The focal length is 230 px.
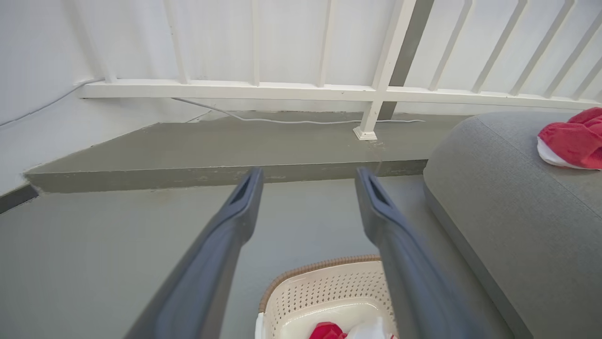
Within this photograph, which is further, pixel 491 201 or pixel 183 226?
pixel 183 226

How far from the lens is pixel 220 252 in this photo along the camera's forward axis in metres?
0.07

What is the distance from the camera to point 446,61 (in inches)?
28.36

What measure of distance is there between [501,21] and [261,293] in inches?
50.89

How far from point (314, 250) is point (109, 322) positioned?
439 millimetres

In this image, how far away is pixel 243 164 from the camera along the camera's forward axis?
684 millimetres

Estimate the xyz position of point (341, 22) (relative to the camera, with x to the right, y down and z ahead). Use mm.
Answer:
(151, -506, 823)

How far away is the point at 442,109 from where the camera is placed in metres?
1.08

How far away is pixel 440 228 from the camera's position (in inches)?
25.80

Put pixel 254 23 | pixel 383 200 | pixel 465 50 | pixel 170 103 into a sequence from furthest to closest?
pixel 465 50 > pixel 170 103 > pixel 254 23 > pixel 383 200

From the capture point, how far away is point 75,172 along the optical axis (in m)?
0.59

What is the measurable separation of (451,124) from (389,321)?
35.94 inches

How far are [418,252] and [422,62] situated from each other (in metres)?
1.10

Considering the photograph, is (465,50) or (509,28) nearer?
(509,28)

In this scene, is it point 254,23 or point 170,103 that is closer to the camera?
point 254,23

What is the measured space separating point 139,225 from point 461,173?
80.0 centimetres

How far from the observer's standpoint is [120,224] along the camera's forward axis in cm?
57.2

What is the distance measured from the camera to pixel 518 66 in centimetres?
97.6

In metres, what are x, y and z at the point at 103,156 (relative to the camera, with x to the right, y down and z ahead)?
(-0.573, -0.016, 0.649)

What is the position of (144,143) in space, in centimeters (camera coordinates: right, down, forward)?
(-49.0, -5.6, 71.2)

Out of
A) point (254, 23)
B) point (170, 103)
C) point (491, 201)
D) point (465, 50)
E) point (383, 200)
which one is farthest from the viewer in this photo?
point (465, 50)

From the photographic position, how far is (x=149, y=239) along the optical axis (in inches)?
21.66

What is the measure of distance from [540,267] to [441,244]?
0.857 ft
